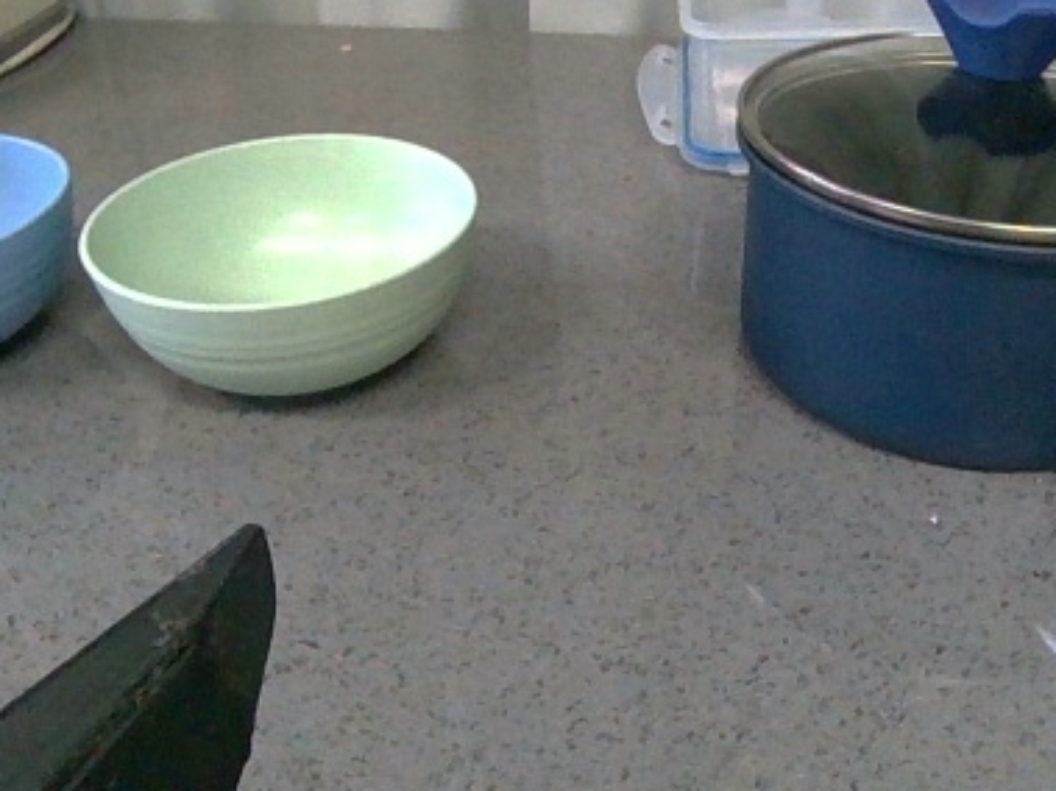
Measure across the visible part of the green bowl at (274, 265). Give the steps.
Physical span ≈ 12.4 cm
Edges: (84, 264), (466, 264)
Span in pixels = 466 - 84 = 382 px
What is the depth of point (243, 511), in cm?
33.7
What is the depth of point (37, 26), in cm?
71.7
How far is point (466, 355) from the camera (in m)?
0.410
